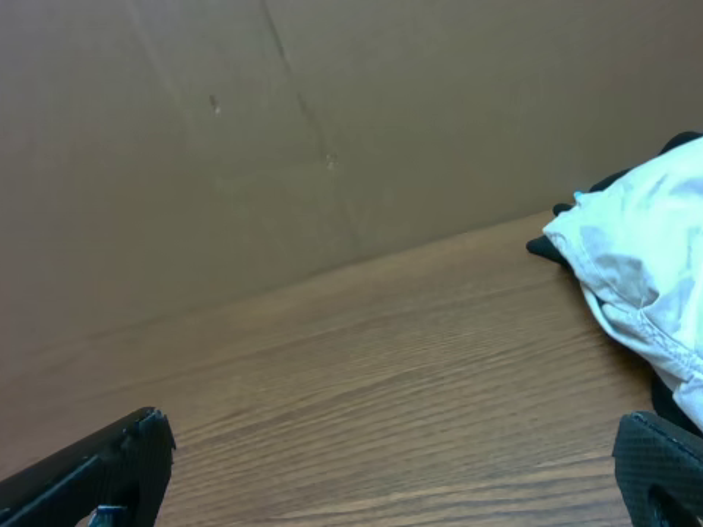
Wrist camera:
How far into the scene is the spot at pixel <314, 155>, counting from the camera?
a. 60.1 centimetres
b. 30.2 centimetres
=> a.
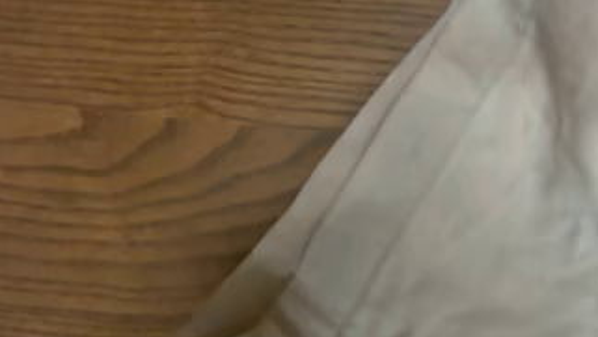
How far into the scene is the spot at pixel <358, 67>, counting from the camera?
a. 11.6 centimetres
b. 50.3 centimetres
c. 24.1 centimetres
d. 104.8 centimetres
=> c.
